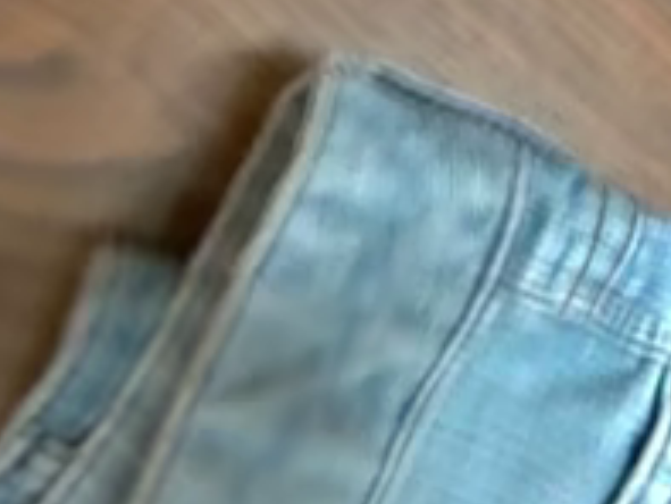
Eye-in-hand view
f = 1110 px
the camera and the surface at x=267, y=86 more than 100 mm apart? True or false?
true

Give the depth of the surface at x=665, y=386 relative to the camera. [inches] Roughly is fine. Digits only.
8

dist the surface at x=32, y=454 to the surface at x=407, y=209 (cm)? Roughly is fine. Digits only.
8

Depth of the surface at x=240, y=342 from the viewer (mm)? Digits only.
197

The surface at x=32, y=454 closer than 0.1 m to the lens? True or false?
false

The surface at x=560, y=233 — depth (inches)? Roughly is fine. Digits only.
8

